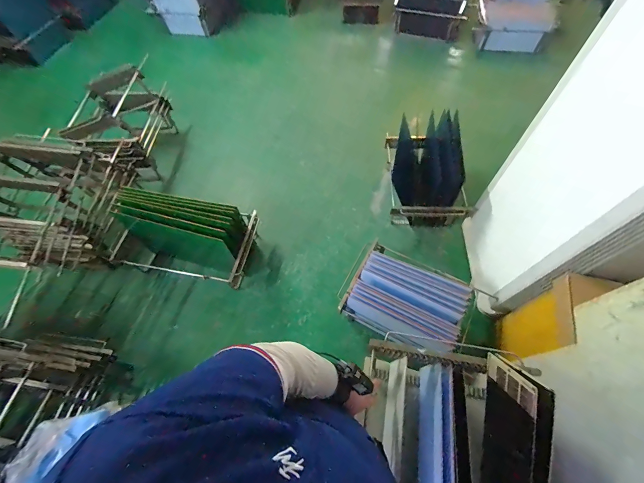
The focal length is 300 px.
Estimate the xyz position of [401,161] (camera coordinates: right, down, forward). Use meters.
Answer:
(0.446, -0.446, 1.662)

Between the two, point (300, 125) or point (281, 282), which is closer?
point (281, 282)

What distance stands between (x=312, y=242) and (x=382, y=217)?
1.444 ft

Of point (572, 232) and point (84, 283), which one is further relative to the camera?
point (84, 283)

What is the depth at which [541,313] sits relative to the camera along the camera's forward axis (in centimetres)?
108.8

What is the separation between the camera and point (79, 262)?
5.136ft

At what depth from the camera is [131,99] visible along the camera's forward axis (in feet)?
6.202

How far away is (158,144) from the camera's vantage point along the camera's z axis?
194.7 centimetres

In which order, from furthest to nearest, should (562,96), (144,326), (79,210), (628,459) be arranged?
(144,326), (79,210), (562,96), (628,459)

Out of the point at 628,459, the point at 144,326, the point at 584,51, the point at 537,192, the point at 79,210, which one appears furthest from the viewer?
the point at 144,326

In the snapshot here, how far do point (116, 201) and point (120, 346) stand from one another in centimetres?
74.8

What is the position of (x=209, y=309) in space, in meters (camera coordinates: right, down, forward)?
(-0.612, 0.368, 1.614)

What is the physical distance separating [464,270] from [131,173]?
6.534 feet

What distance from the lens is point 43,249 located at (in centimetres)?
129.6

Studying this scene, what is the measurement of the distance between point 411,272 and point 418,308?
0.158m

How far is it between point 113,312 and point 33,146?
93.9 cm

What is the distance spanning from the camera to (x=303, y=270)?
167.5 centimetres

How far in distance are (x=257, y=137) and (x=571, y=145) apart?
1838mm

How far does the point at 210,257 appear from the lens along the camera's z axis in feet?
5.628

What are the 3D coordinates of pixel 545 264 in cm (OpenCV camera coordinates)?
(80.2, 8.2, 106.7)

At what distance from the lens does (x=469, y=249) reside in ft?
5.436

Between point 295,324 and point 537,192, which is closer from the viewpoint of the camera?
point 537,192

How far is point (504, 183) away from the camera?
1.355 meters
